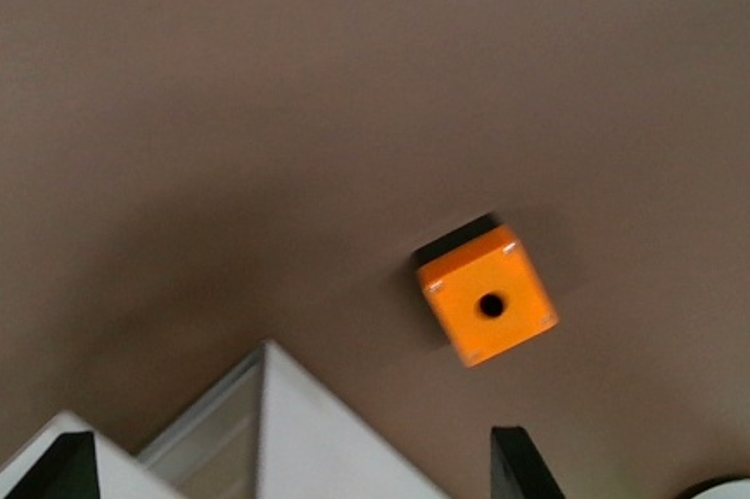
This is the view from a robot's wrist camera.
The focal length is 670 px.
Looking at this frame, how far are the fingertips from the orange box near [486, 297]?
Answer: 35.6 cm.
